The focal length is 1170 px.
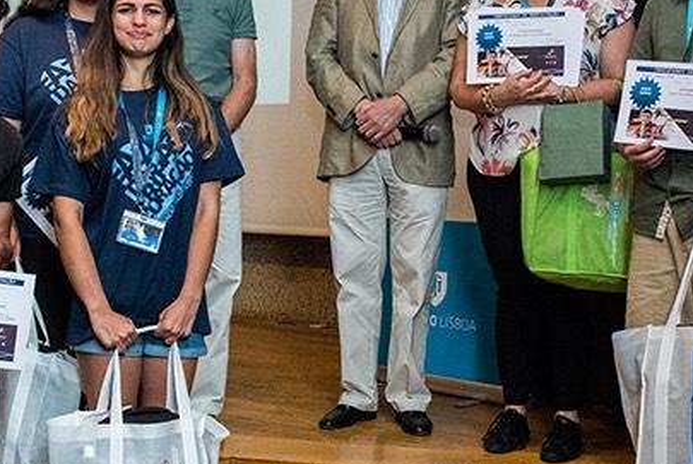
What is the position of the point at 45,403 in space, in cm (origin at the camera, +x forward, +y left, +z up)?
(260, 65, -37)

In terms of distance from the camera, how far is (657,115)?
8.31 ft

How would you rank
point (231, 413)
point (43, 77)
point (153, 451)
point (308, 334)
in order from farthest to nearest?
point (308, 334)
point (231, 413)
point (43, 77)
point (153, 451)

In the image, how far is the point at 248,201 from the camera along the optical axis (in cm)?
499

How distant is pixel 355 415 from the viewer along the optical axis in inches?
134

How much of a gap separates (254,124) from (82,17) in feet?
6.99

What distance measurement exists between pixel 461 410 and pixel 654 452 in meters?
1.26

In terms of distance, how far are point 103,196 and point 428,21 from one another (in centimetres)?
116

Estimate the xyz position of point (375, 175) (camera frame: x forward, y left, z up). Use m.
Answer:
(3.30, -0.08, 0.16)

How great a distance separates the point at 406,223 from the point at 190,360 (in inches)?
34.5

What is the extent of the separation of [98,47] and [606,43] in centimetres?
127

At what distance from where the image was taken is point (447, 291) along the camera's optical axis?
157 inches

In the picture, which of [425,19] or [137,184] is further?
[425,19]

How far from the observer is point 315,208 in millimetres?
4823

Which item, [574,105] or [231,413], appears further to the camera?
[231,413]

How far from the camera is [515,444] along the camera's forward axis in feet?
10.3

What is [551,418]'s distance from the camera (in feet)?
11.6

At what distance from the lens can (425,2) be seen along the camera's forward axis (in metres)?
3.26

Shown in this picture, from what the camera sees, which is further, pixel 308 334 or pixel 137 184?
pixel 308 334

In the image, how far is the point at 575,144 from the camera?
2.76 meters

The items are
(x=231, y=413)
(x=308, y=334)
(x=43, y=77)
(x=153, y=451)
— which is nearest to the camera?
(x=153, y=451)

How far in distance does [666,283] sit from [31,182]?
1.42 metres

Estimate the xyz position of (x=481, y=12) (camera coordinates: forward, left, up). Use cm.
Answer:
(294, -34, 56)
